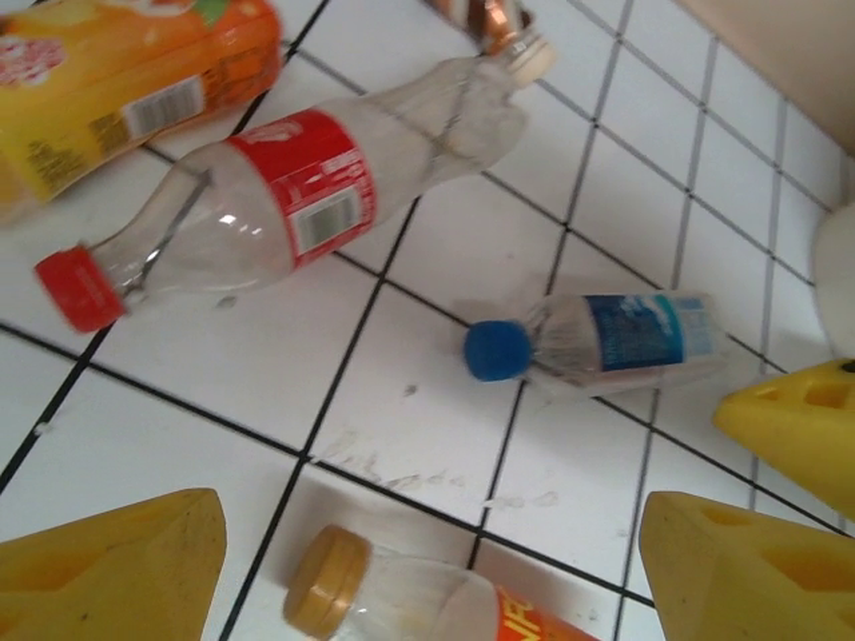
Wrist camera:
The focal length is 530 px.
the orange juice bottle at column 99, row 74 approach-axis distance ahead of gripper - 0.142 metres
the blue-capped bottle at column 609, row 343 approach-axis distance ahead of gripper - 0.164 metres
the red cap at column 75, row 281 approach-axis distance ahead of gripper - 0.099 metres
hand lateral shift for the red cap at column 75, row 281 - left 0.123 metres
L/R of the blue-capped bottle at column 609, row 343 w.r.t. gripper - right
the red cap at column 75, row 281 vertical displacement from gripper boresight, wrist camera - up 0.005 metres
